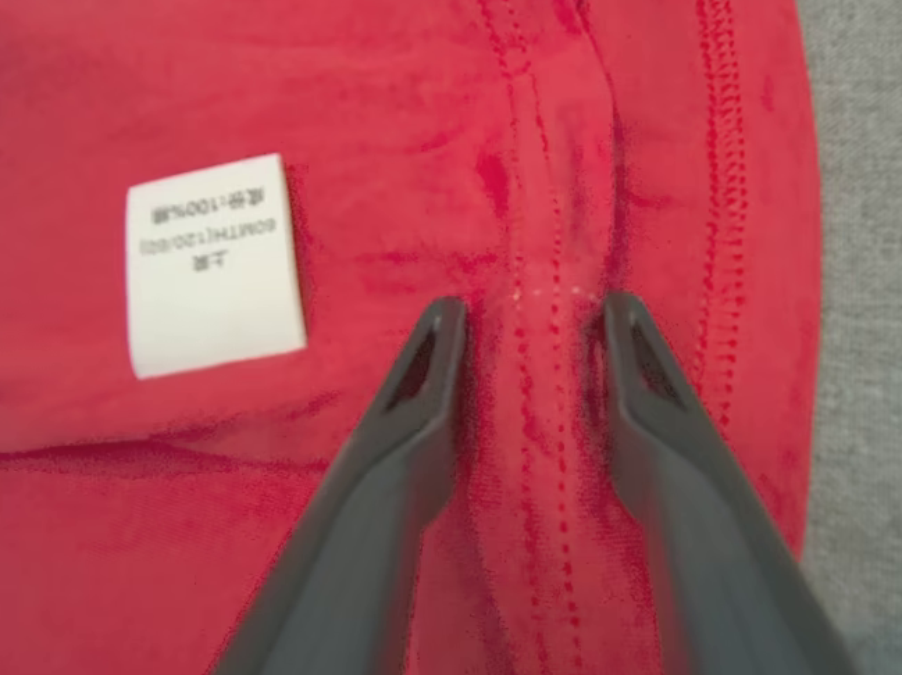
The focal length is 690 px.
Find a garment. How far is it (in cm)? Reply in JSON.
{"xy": [444, 0], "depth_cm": 12.5}
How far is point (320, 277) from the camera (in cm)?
10.7
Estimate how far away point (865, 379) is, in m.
0.099
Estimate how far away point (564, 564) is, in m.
0.091
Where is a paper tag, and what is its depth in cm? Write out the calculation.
Pixel: (214, 313)
Edge pixels: (192, 172), (222, 363)
Size in pixels = sqrt((222 - 192)**2 + (363 - 172)**2) = 193 px
True size ~ 3.1 cm
Distance from the camera = focal length * true size / size in pixels = 690 * 3.1 / 193 = 11.1 cm
